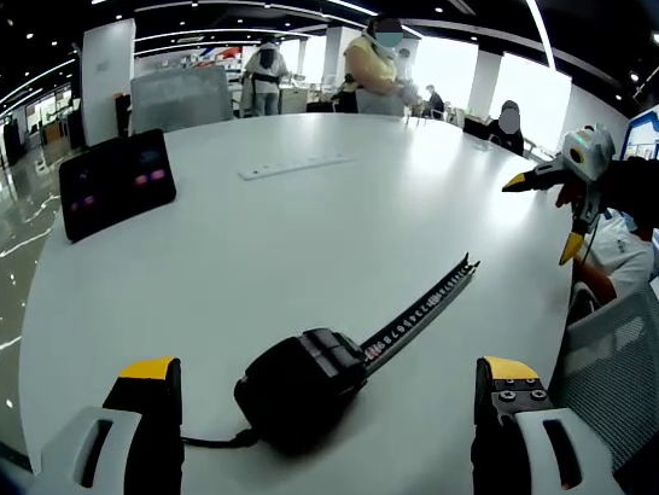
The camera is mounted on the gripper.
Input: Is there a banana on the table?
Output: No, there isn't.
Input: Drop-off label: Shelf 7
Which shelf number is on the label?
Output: Shelf 7
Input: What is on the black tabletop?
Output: The tabletop is white, not black, and it holds a tape measure, a white strip and a dark tablet-like device.
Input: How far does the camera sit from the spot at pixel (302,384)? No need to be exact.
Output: 12 centimetres
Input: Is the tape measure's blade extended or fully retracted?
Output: The blade is partly extended.
